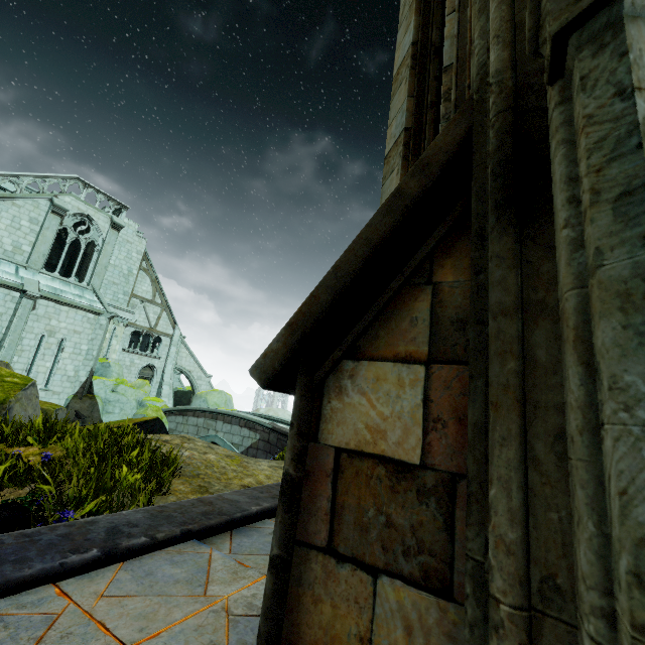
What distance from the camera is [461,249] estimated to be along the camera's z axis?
3.65ft

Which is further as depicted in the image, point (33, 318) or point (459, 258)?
point (33, 318)

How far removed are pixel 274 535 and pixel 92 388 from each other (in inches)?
953

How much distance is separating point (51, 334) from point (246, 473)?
1908 centimetres

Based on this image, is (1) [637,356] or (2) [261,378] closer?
(1) [637,356]

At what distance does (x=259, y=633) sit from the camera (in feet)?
3.32

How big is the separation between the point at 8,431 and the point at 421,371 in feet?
23.0

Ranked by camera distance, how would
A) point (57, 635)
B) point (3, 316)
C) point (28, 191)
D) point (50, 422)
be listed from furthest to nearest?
point (28, 191)
point (3, 316)
point (50, 422)
point (57, 635)

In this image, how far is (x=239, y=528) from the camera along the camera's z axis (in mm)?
3309

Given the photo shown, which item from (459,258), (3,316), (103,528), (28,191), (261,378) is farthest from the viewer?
(28,191)

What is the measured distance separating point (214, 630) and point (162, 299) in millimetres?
30613

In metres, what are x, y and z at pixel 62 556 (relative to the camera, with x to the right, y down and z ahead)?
(-1.71, 1.54, 2.12)

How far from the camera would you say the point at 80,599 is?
74.2 inches

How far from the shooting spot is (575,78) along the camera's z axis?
656 mm

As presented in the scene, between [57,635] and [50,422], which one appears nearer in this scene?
[57,635]

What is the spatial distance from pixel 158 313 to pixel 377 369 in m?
31.2

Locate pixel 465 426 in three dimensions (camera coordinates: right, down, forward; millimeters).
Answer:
(420, 307, 949)

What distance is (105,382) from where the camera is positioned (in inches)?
821

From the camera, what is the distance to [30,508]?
3.15 m

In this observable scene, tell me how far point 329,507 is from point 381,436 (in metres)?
0.30

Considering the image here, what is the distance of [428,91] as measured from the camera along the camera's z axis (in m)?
3.37

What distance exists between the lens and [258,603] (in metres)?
2.07

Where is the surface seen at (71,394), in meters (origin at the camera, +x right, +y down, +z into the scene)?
(-15.02, 4.30, 19.27)
